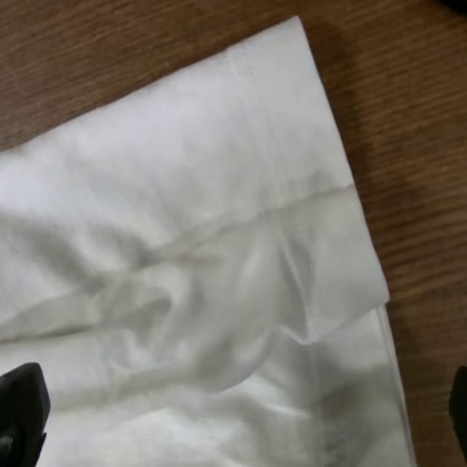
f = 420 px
What's the approach-axis offset to the white cloth at (139, 253) from the fingertips, in mm?
64 millimetres.

Which way is the white cloth at (139, 253) from the gripper, left or right?
Left.

